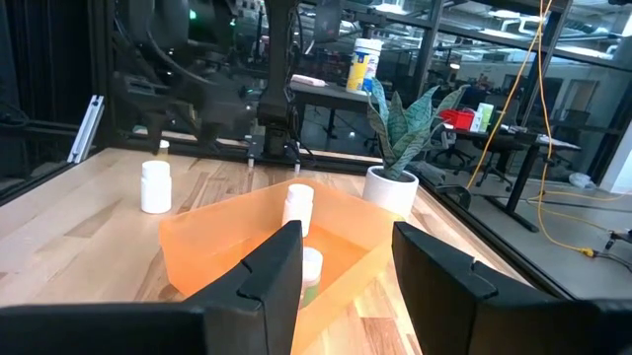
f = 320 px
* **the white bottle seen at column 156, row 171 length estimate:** 7.5 cm.
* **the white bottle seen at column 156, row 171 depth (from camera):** 44.6 cm.
